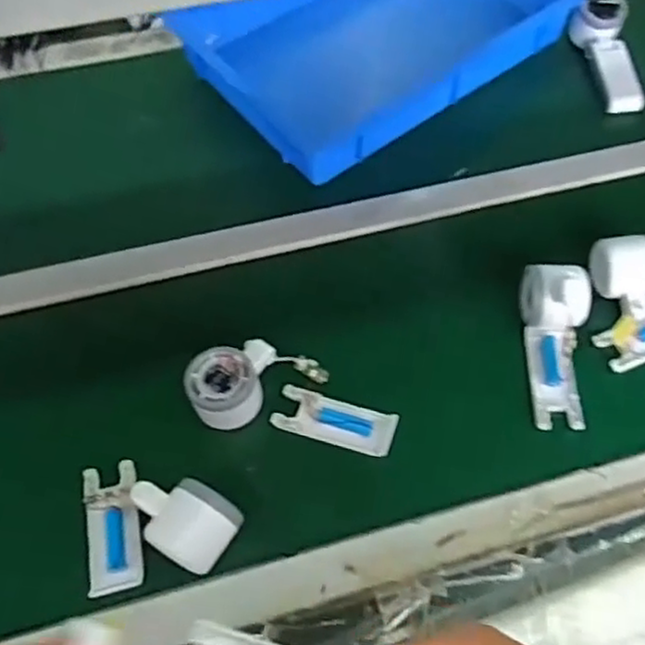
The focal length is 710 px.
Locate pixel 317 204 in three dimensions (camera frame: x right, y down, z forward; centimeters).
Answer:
(-0.3, -12.9, 77.4)

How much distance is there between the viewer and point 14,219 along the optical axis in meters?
0.748

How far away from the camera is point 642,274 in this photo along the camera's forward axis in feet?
2.090

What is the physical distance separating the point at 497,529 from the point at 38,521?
0.457m

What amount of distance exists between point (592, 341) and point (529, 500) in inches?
6.58

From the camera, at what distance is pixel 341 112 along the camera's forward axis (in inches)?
32.49

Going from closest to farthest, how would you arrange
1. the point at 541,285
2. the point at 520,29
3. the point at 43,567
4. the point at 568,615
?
the point at 568,615
the point at 541,285
the point at 43,567
the point at 520,29

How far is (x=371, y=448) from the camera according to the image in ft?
2.016

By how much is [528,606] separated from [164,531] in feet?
0.939

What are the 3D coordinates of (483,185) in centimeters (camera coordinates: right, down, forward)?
(17.9, -15.2, 76.7)

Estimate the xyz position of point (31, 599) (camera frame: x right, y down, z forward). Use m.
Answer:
(-0.281, 0.271, 0.725)

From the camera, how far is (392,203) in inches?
30.80

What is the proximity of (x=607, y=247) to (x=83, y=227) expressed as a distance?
0.535 meters

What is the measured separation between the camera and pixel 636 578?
1.782ft

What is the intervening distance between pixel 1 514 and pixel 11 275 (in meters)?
0.231

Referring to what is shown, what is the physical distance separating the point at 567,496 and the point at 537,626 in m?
0.108

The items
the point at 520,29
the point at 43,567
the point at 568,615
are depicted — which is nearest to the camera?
the point at 568,615

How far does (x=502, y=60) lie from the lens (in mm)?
827

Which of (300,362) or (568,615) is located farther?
(300,362)

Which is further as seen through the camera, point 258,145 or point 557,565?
point 258,145

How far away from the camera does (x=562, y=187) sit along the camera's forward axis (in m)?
0.750

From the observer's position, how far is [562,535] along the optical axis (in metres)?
0.559

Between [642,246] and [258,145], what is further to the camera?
[258,145]
